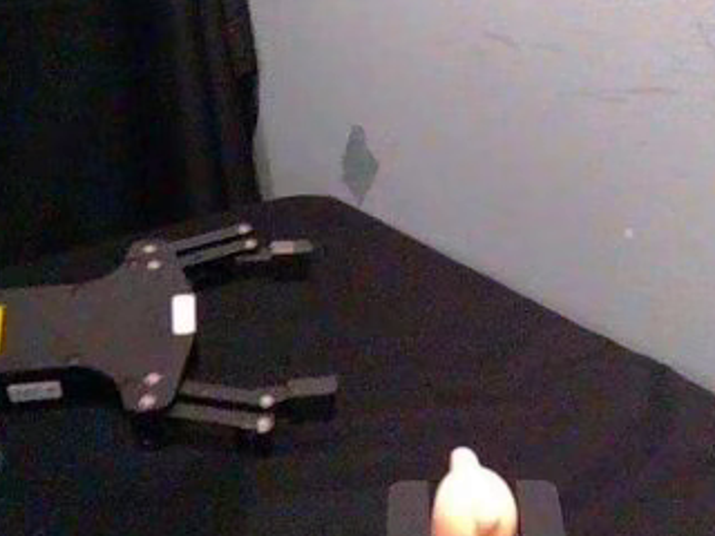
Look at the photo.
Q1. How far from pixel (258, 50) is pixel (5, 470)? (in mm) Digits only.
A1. 556

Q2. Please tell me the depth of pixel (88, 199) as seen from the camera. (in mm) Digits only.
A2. 979

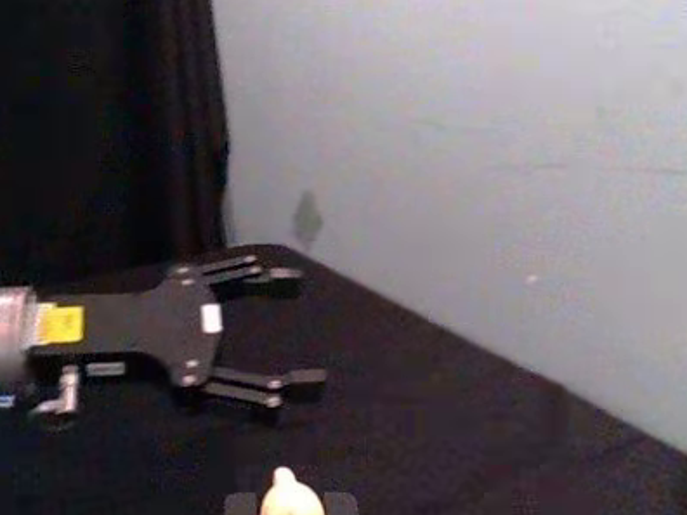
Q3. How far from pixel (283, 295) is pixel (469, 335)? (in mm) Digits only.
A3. 284

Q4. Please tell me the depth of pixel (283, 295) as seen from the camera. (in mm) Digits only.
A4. 388

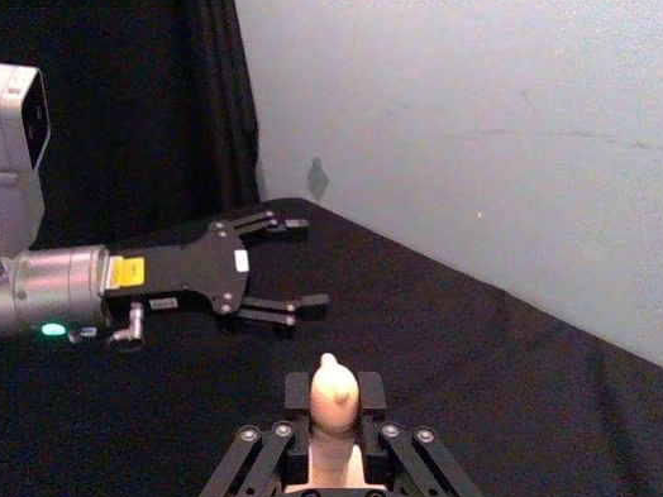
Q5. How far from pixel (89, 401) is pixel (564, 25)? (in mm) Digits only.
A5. 500

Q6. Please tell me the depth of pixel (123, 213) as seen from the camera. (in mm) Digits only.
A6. 925

